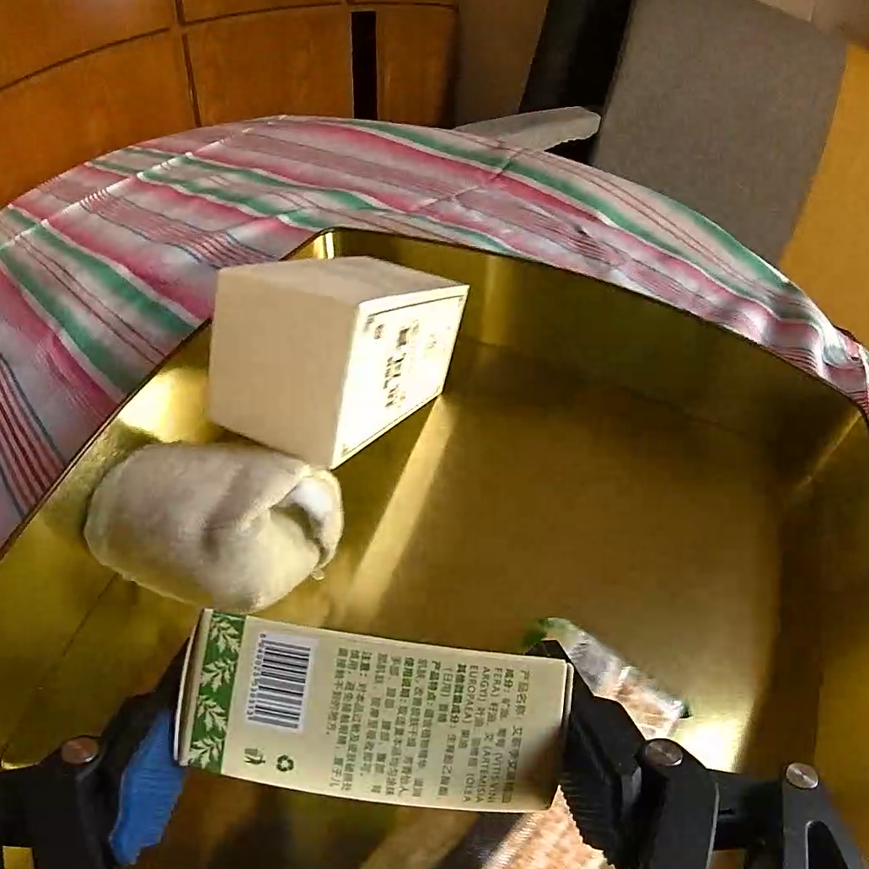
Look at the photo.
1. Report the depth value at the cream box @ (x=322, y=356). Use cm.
13.4 cm
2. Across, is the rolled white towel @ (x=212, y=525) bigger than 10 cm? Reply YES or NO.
NO
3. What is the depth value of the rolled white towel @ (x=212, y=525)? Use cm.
13.5 cm
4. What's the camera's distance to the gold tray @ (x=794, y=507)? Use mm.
183 mm
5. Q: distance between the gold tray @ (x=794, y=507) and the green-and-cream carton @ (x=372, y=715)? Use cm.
22.2 cm
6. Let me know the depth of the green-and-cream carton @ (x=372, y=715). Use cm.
9.1 cm
